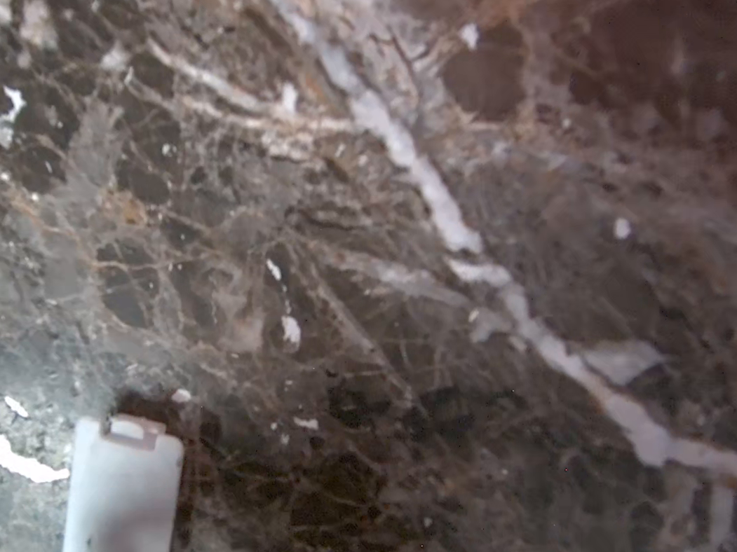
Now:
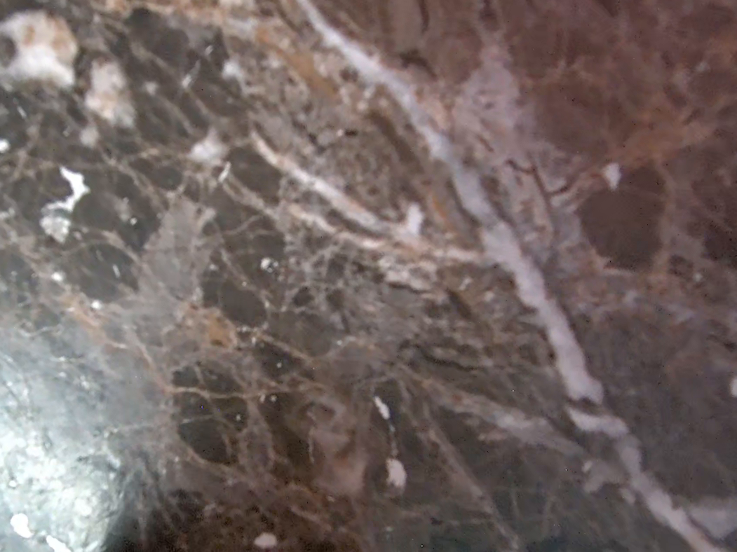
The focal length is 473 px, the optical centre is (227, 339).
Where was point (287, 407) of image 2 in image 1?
[191, 274]
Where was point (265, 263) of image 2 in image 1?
[165, 148]
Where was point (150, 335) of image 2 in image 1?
[77, 219]
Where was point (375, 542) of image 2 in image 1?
[277, 395]
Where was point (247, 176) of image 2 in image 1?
[146, 77]
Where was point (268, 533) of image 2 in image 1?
[183, 389]
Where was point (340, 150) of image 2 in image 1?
[221, 45]
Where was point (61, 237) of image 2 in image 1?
[6, 144]
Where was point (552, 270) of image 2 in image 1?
[420, 130]
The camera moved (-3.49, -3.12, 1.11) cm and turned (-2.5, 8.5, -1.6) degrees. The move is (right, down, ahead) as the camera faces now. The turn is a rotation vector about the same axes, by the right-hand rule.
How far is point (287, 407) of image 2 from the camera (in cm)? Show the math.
Match in image 1: (191, 274)
Lens distortion: small
Corrected for the turn = (191, 274) rotated by (2.5, -8.5, 1.6) degrees = (121, 249)
Disparity in x = 121 - 287 = -166 px
Pixels from centre = 121 - 227 = -106 px
Depth = (focal length * move right - pixels from centre * move ahead) / disparity = (473 * (-3.49) - (-106) * 1.11) / (-166) = (-1650.77 - (-117.66)) / (-166) = -1533.11 / (-166) = 9.2 cm
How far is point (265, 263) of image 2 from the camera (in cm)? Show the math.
Match in image 1: (165, 148)
Lens distortion: small, but non-square pixels can throw off triangulation
Estimated depth ~ 8.9 cm
